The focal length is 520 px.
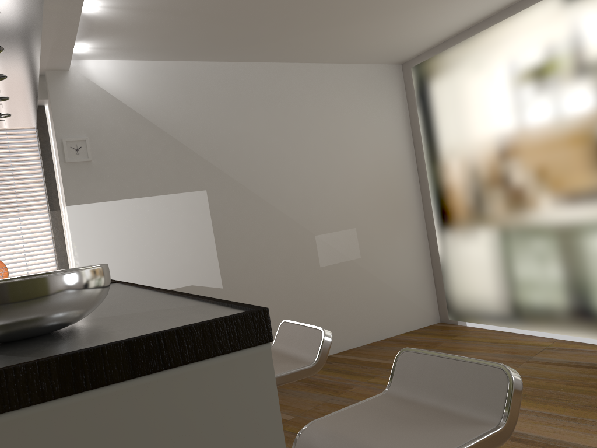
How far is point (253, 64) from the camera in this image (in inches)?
183

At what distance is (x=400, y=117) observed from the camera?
539cm

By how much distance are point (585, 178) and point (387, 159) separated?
6.29 feet

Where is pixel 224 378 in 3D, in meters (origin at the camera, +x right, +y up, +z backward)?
(-0.11, -0.23, -0.77)

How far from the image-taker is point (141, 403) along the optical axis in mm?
713

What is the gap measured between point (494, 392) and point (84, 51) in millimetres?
3710

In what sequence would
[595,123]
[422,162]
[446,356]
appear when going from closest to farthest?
[446,356] → [595,123] → [422,162]

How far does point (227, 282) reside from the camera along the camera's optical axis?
14.4 feet

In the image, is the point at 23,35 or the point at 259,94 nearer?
the point at 23,35

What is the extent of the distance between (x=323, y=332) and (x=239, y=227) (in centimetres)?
266

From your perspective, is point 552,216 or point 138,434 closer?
point 138,434

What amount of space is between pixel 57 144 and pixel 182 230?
113cm

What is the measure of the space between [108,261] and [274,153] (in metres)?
1.71

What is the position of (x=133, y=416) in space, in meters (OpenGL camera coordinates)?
(-0.23, -0.26, -0.71)

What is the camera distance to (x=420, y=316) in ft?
17.5

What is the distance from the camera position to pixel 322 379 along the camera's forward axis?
412 centimetres

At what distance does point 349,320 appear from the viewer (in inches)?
194

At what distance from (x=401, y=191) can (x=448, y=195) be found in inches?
19.3

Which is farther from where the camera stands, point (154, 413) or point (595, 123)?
point (595, 123)

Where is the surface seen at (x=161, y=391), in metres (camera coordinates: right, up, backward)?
(-0.19, -0.24, -0.73)

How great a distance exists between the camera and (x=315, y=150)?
16.1 ft

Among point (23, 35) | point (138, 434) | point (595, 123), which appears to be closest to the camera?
point (138, 434)

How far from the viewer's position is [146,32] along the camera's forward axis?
3666 mm
